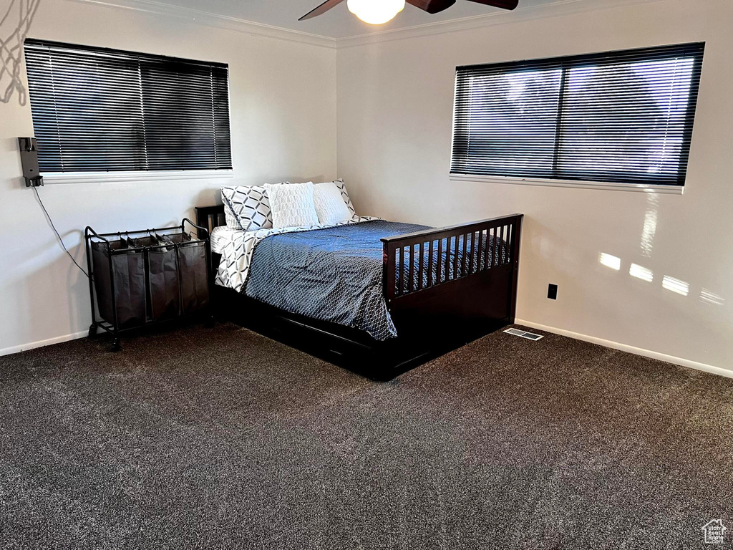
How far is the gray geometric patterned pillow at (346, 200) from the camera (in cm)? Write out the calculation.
Opposite edges: (337, 179), (357, 216)
Real span: about 35.5 cm
Span in pixels = sqrt((357 - 337)^2 + (216 - 179)^2) = 42 px
Focal length: about 560 px
Distance from the camera = focal length * real span / span in pixels = 560 * 35.5 / 42 = 473.3 cm
